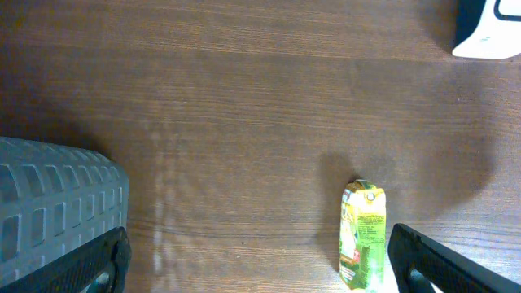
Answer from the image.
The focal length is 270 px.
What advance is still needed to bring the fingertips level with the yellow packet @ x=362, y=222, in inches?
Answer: 7.1 inches
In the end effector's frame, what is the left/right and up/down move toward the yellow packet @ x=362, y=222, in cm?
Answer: 12.4 centimetres to the right / 15.4 centimetres down
